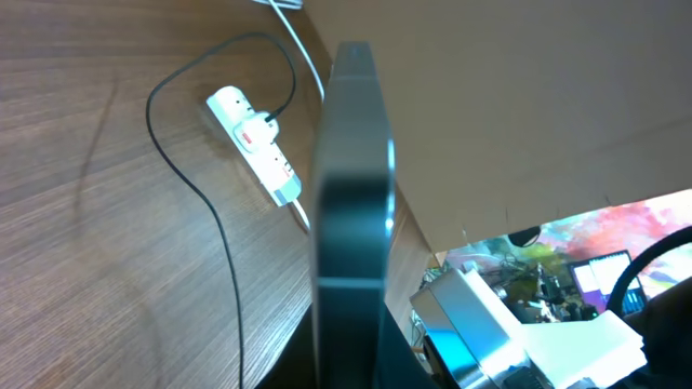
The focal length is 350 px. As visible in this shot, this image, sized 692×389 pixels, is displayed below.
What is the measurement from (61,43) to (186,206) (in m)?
0.228

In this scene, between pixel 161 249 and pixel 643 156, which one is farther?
pixel 643 156

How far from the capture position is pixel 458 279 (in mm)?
133

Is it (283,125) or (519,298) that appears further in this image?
(519,298)

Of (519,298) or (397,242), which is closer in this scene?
(397,242)

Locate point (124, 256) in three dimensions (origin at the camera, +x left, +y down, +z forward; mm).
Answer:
(241, 66, 377)

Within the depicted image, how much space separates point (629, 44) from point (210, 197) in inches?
30.68

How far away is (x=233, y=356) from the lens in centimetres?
43.9

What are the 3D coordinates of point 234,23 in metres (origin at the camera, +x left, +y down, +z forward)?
(0.206, -0.315, 0.636)

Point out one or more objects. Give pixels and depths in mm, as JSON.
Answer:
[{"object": "socket", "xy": [254, 141], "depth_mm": 520}]

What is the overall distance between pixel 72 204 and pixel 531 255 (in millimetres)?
2498

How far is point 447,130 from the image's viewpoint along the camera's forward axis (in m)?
0.842

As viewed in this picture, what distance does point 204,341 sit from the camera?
416 millimetres

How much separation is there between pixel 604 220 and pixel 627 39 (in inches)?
73.21

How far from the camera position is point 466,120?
2.672 ft

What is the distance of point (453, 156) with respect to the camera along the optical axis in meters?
0.863

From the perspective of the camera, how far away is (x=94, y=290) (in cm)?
34.6

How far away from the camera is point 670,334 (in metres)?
0.139
